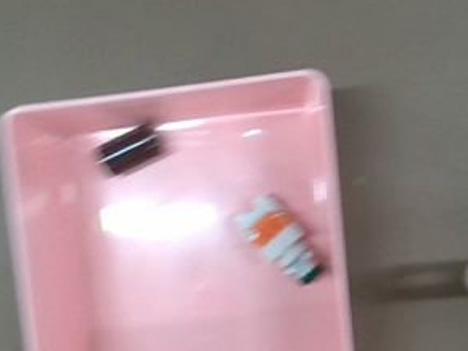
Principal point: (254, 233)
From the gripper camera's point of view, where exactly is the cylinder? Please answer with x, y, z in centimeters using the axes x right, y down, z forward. -10.8, -7.3, 53.9
